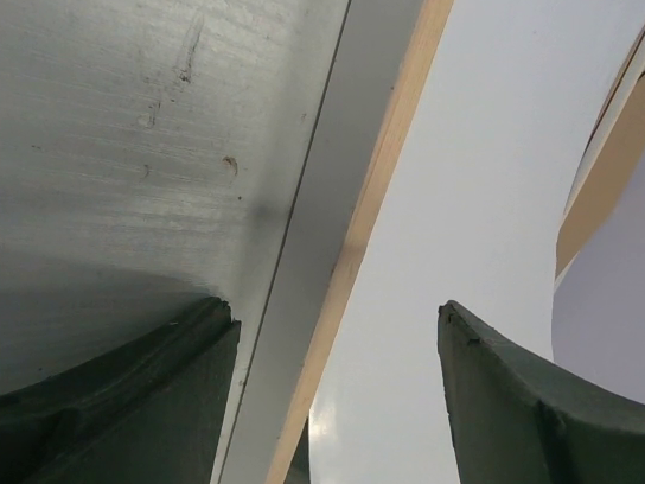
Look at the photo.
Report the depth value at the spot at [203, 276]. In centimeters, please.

I'd estimate 14.0 cm.

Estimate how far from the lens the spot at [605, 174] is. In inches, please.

23.1 in or so.

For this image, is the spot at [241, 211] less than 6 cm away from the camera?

Nope.

